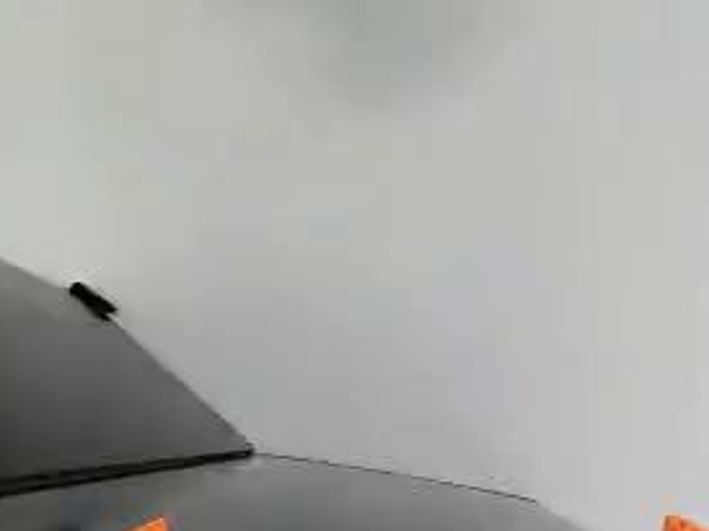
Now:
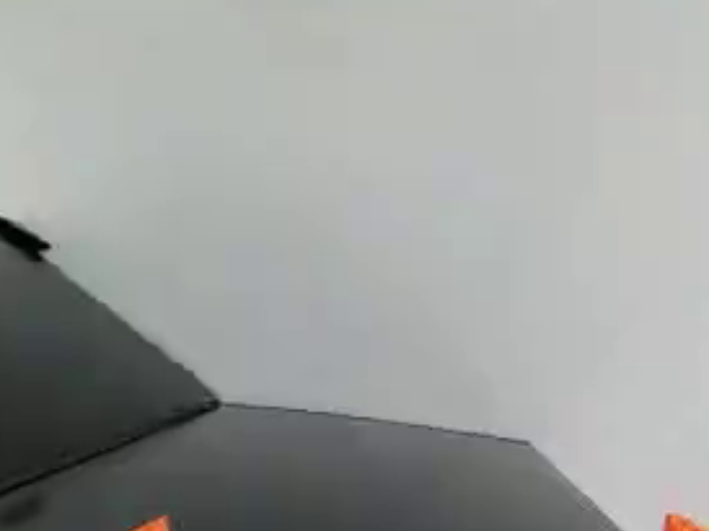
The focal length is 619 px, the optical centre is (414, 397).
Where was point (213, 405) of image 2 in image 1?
[247, 451]
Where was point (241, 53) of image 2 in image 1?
[297, 158]
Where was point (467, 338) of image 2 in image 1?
[480, 404]
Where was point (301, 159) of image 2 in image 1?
[341, 245]
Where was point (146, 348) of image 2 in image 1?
[194, 400]
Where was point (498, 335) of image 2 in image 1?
[508, 402]
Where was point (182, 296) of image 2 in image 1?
[228, 357]
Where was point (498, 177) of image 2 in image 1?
[510, 267]
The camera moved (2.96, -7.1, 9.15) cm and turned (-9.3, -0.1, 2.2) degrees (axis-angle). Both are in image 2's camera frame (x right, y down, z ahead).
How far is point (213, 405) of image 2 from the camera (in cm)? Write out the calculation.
Same point in image 1: (247, 451)
Lens distortion: small
Without the rotation = (247, 451) rotated by (9.3, 0.1, -2.2) degrees = (249, 357)
Parallax in y = 357 - 405 = -48 px
Pixels from centre = 357 - 397 = -40 px
Depth = (focal length · move down - pixels from centre · move ahead) / parallax = (619 · (-7.1) - (-40) · 9.15) / (-48) = (-4394.9 - (-366)) / (-48) = -4028.9 / (-48) = 83.9 cm
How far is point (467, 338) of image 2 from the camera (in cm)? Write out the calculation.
Same point in image 1: (480, 404)
Lens distortion: small
Without the rotation = (480, 404) rotated by (9.3, 0.1, -2.2) degrees = (480, 300)
Parallax in y = 300 - 338 = -38 px
Pixels from centre = 300 - 397 = -97 px
Depth = (focal length · move down - pixels from centre · move ahead) / parallax = (619 · (-7.1) - (-97) · 9.15) / (-38) = (-4394.9 - (-887.55)) / (-38) = -3507.35 / (-38) = 92.3 cm
